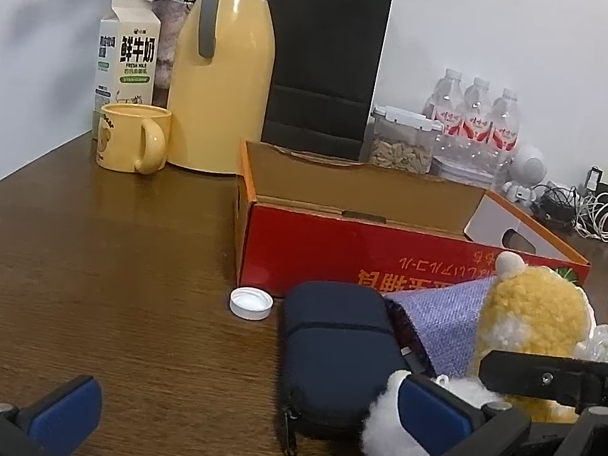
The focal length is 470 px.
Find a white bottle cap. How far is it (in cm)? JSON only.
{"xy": [251, 303], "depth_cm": 32.5}
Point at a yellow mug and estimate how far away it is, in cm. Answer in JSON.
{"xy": [132, 139], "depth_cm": 55.2}
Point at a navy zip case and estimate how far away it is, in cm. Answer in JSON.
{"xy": [335, 346], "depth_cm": 26.2}
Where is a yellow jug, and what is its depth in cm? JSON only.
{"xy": [223, 77], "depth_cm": 57.1}
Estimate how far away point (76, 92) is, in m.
0.825
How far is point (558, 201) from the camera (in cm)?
78.2
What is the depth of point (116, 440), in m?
0.207
